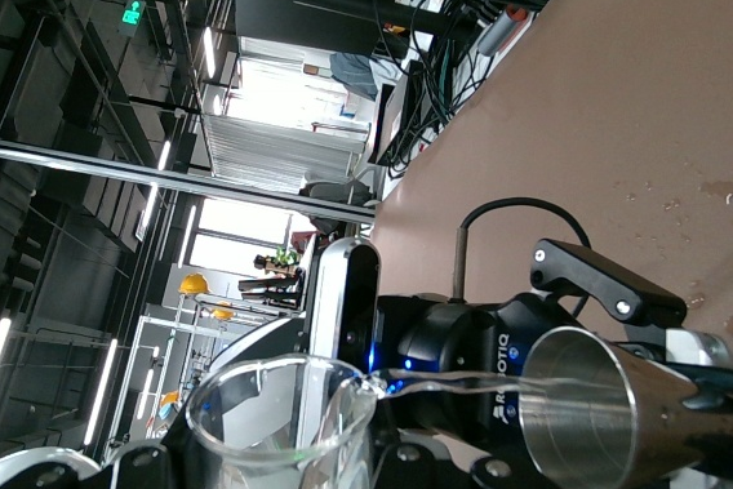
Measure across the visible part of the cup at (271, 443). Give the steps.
True span ~ 4.2 cm
Edges: (200, 443), (368, 443)
Span in pixels = 368 - 200 = 168 px
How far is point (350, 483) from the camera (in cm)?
12.7
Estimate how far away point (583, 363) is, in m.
0.201
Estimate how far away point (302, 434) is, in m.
0.159
